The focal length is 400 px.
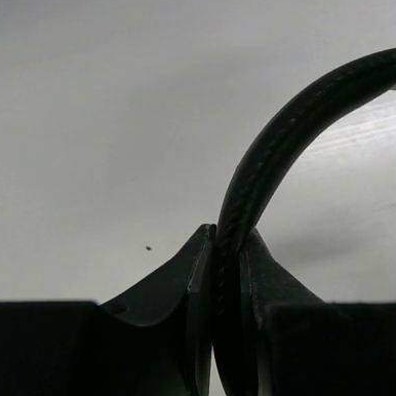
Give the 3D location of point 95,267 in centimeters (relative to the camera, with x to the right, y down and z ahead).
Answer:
(-9.2, 6.4, 37.8)

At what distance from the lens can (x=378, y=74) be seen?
0.12m

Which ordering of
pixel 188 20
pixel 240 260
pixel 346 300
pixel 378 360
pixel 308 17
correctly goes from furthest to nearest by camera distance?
1. pixel 188 20
2. pixel 308 17
3. pixel 346 300
4. pixel 240 260
5. pixel 378 360

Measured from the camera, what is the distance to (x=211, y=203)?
0.36 m

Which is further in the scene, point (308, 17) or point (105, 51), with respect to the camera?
point (105, 51)

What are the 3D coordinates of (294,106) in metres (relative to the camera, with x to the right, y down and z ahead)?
(0.029, -0.028, 0.118)

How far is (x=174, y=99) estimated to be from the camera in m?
0.38

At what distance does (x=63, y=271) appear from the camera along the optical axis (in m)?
0.38

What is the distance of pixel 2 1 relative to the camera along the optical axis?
0.43 metres

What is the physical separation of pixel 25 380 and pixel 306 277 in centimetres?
32.8

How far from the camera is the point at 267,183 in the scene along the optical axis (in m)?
0.12

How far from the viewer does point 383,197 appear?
13.00 inches

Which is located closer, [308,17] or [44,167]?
[308,17]

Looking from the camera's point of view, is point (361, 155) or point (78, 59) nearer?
point (361, 155)

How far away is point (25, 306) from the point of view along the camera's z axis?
0.04 metres

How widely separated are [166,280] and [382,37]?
0.35 meters

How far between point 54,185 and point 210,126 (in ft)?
0.52

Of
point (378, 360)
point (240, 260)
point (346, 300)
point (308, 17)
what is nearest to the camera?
point (378, 360)

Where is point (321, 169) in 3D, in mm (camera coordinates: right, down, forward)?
(109, -25, 344)

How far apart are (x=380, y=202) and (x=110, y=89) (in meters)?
0.27

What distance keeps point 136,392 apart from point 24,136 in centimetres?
40.8

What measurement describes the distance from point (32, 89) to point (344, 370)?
1.429 feet

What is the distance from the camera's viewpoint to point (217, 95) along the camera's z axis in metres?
0.37
